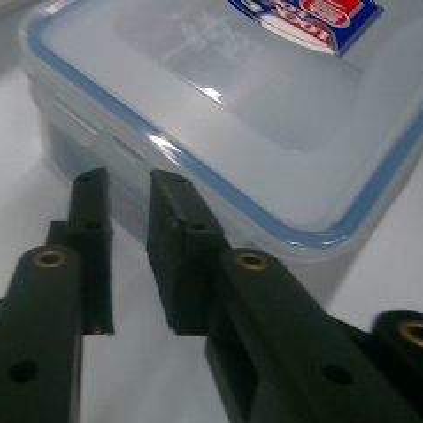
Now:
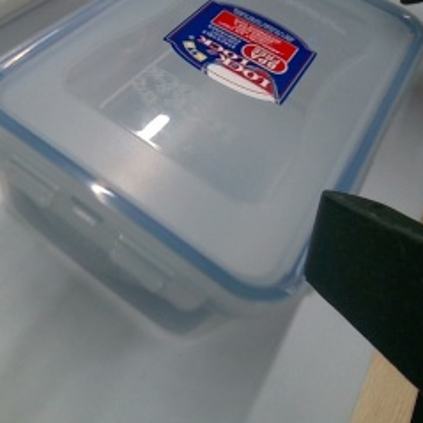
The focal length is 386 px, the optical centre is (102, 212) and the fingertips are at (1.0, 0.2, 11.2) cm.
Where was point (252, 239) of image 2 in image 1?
[300, 187]
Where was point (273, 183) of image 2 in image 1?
[326, 134]
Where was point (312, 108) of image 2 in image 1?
[374, 64]
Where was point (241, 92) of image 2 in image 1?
[297, 44]
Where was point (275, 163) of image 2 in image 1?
[329, 116]
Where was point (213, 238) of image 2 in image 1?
[258, 182]
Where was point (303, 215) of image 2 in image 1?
[357, 168]
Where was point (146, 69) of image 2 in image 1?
[196, 17]
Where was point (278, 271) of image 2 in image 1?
[327, 220]
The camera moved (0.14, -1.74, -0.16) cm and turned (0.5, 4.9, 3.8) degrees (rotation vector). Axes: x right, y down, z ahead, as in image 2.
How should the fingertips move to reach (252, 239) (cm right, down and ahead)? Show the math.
In image 1: (300, 187)
Lens distortion: small
Corrected for the turn = (300, 187) rotated by (-0.5, -4.9, -3.8) degrees = (258, 180)
Disparity in y = 180 − 239 = -59 px
Pixels from centre = 180 − 212 = -32 px
Depth = (focal length × move down − pixels from centre × move ahead) / disparity = (386 × (-1.74) − (-32) × (-0.16)) / (-59) = (-671.64 − 5.12) / (-59) = -676.76 / (-59) = 11.5 cm
Right of the camera = (x − centre x) × depth / focal length = (252 − 102) × 11.5 / 386 = 4.5 cm
Down from the camera = (y − centre y) × depth / focal length = (239 − 212) × 11.5 / 386 = 0.8 cm
Offset = (right, down, depth) − fingertips = (4.5, 0.8, 11.5) − (1.0, 0.2, 11.2) = (3.5, 0.6, 0.3) cm
Between the fingers? maybe
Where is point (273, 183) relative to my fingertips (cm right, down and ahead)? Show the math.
In image 1: (326, 134)
Lens distortion: small
Corrected for the turn = (326, 134) rotated by (-0.5, -4.9, -3.8) degrees = (278, 128)
Disparity in y = 128 − 183 = -55 px
Pixels from centre = 128 − 212 = -84 px
Depth = (focal length × move down − pixels from centre × move ahead) / disparity = (386 × (-1.74) − (-84) × (-0.16)) / (-55) = (-671.64 − 13.44) / (-55) = -685.08 / (-55) = 12.5 cm
Right of the camera = (x − centre x) × depth / focal length = (273 − 102) × 12.5 / 386 = 5.5 cm
Down from the camera = (y − centre y) × depth / focal length = (183 − 212) × 12.5 / 386 = -0.9 cm
Offset = (right, down, depth) − fingertips = (5.5, -0.9, 12.5) − (1.0, 0.2, 11.2) = (4.5, -1.1, 1.3) cm
Between the fingers? no
